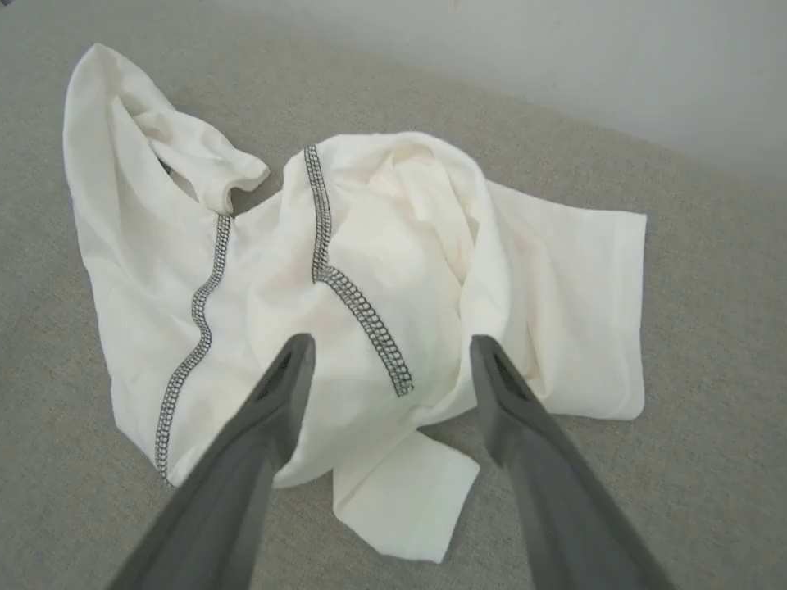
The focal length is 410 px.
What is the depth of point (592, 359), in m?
0.222
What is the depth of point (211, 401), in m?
0.205
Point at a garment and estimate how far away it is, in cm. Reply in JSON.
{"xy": [364, 271], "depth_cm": 17.9}
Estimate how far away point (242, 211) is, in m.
0.277
